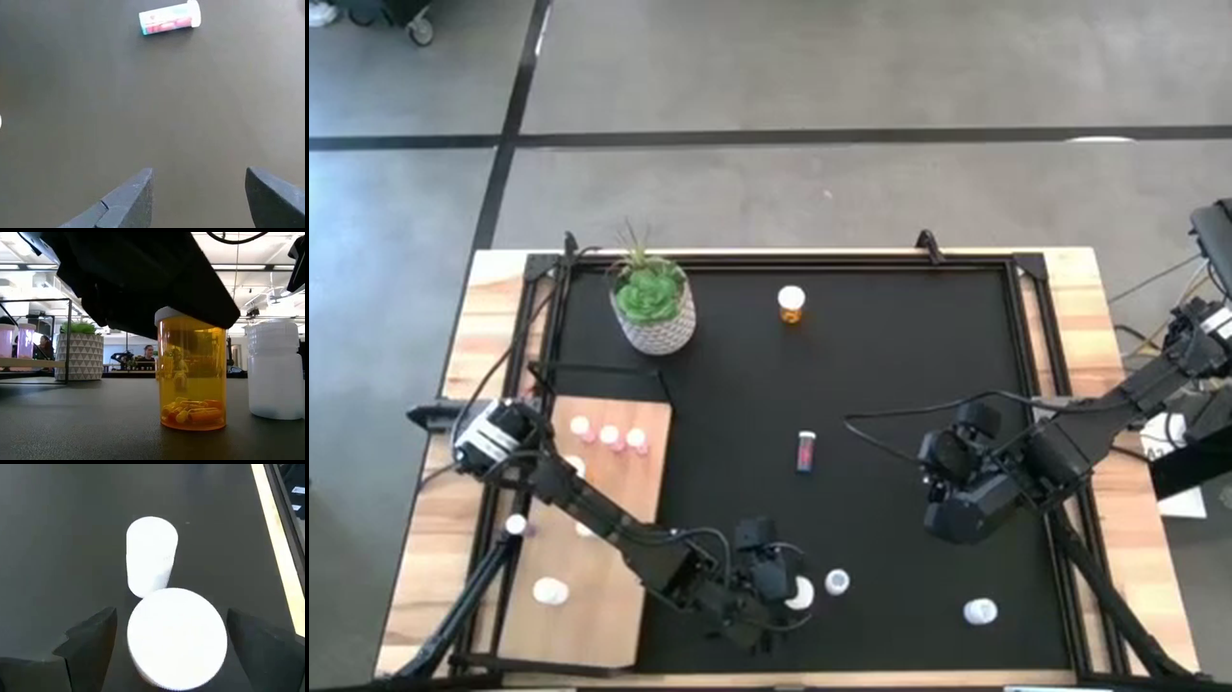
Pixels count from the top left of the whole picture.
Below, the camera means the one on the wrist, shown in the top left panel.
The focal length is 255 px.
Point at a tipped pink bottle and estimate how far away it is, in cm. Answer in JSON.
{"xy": [170, 18], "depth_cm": 26.5}
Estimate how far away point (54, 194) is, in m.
0.237
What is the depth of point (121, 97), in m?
0.262
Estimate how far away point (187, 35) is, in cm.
28.4
